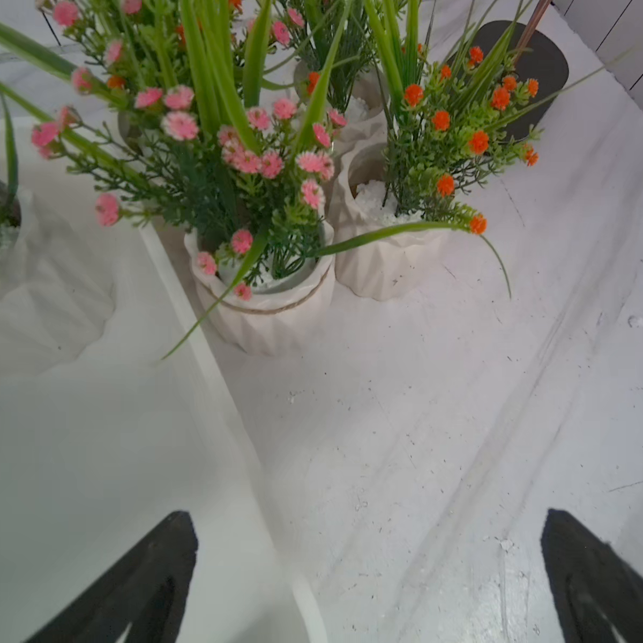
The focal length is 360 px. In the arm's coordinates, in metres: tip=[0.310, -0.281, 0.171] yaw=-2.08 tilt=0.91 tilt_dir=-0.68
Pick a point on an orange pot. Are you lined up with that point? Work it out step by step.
Orange pot: pixel (384, 266)
Spot straight below the gripper: (311, 508)
Offset right in the image ≈ 0.040 m
Offset up in the image ≈ 0.142 m
Image right, in the arm's axes = (cos(yaw), sin(yaw)) = (cos(-2.08), sin(-2.08)) = (-0.487, -0.873)
Image up, in the arm's axes = (-sin(yaw), cos(yaw)) = (0.873, -0.487)
Move = offset right × image right + offset up × image up = 0.040 × (-0.487, -0.873) + 0.142 × (0.873, -0.487) = (0.104, -0.104) m
Target = tip + move = (0.310, -0.281) + (0.104, -0.104) = (0.414, -0.385) m
Length of the move = √(0.104² + (-0.104)²) = 0.147 m
Lined up (within 0.02 m)? 0.147 ≥ 0.02, so no
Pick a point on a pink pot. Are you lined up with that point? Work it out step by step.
Pink pot: pixel (268, 318)
Spot straight below the gripper: (311, 508)
Offset right in the image ≈ -0.035 m
Offset up in the image ≈ 0.093 m
Image right, in the arm's axes = (cos(yaw), sin(yaw)) = (cos(-2.08), sin(-2.08)) = (-0.487, -0.873)
Image up, in the arm's axes = (-sin(yaw), cos(yaw)) = (0.873, -0.487)
Move = offset right × image right + offset up × image up = -0.035 × (-0.487, -0.873) + 0.093 × (0.873, -0.487) = (0.098, -0.015) m
Target = tip + move = (0.310, -0.281) + (0.098, -0.015) = (0.408, -0.296) m
Length of the move = √(0.098² + (-0.015)²) = 0.099 m
Lined up (within 0.02 m)? 0.099 ≥ 0.02, so no
